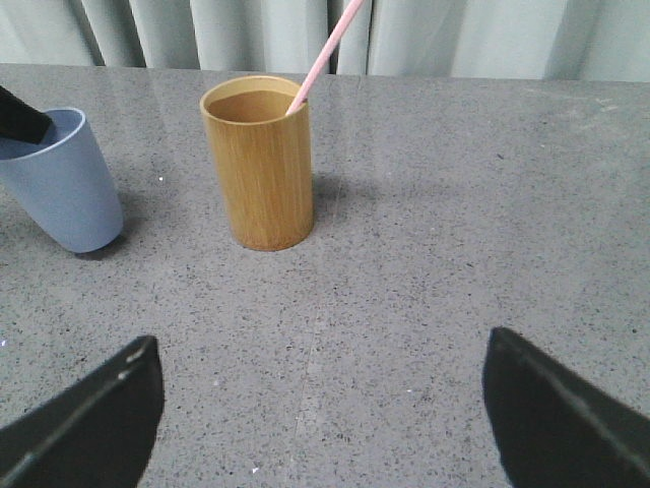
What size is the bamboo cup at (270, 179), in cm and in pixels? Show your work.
Physical span ~ 14.4 cm
Endpoints: (246, 77), (287, 246)
Span in pixels = sqrt((287 - 246)**2 + (246 - 77)**2) = 174 px
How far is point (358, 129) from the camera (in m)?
0.59
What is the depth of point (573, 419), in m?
0.08
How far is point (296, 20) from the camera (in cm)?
66.2
